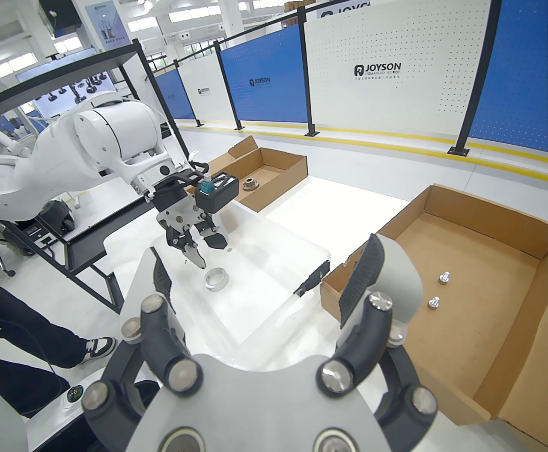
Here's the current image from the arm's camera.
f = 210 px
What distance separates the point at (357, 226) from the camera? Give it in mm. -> 453 millimetres.
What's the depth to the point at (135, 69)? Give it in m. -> 3.203 metres.
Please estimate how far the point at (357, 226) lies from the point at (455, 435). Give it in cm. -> 34.3 centimetres.
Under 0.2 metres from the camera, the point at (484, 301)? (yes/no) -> No.
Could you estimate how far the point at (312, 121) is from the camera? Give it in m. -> 2.360 metres.
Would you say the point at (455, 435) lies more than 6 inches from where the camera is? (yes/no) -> Yes.
